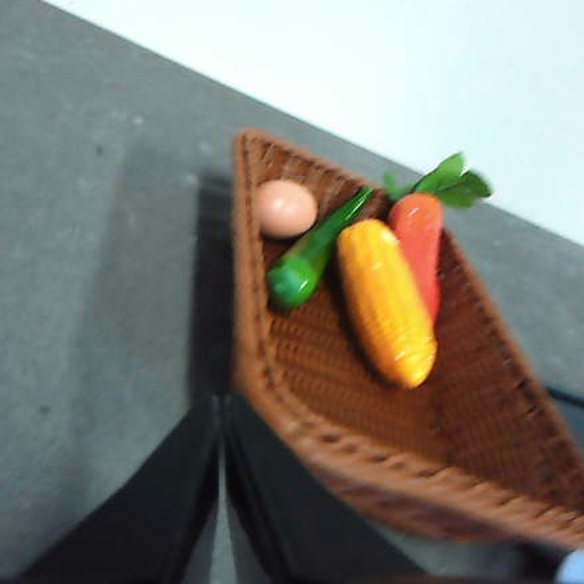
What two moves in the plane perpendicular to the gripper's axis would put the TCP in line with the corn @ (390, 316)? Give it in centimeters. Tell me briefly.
Move 10.1 centimeters to the right and 8.9 centimeters down.
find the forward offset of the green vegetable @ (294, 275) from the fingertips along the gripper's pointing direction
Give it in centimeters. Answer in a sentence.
Measured along the approach axis, the fingertips are short of the green vegetable @ (294, 275) by 23.6 centimeters.
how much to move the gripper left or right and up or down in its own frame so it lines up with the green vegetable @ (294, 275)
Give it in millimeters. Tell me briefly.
Shift 43 millimeters to the right and 65 millimeters down.
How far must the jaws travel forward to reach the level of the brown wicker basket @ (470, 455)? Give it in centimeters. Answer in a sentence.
The axial distance from the jaws to the brown wicker basket @ (470, 455) is 18.2 centimeters.
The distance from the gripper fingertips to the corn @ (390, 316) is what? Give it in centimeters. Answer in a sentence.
The gap between the jaw tips and the corn @ (390, 316) is about 26.6 centimeters.
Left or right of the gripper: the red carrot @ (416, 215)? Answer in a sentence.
Horizontally, the red carrot @ (416, 215) is offset from the gripper to the right.
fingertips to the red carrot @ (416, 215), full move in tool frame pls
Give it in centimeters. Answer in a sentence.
Move the gripper 14.4 centimeters to the right, 5.5 centimeters down and 33.4 centimeters forward.
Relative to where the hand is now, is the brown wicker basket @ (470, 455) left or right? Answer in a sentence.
Relative to the gripper, the brown wicker basket @ (470, 455) is on the right.
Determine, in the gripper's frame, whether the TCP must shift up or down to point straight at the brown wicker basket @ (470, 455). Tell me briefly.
The gripper should go down.
